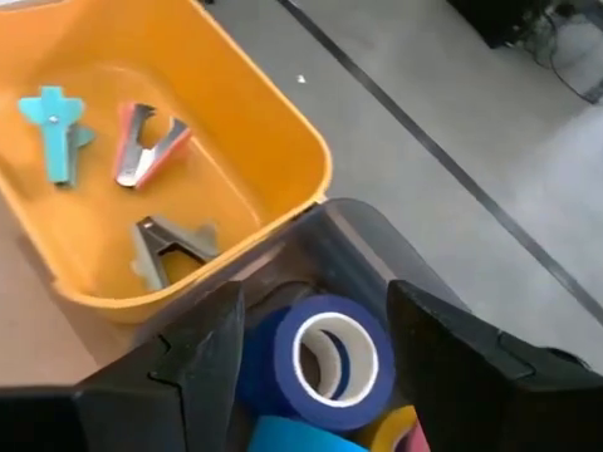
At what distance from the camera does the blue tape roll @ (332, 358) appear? 21.9 cm
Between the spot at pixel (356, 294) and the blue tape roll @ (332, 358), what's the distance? 4.9 cm
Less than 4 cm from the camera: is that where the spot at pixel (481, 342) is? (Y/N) N
